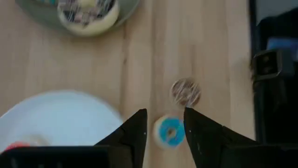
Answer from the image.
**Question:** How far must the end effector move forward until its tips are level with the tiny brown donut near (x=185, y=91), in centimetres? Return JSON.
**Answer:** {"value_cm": 15}

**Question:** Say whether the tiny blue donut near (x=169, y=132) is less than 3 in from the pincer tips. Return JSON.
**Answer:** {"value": false}

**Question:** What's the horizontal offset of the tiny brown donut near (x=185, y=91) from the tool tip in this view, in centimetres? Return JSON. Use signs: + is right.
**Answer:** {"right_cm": 5}

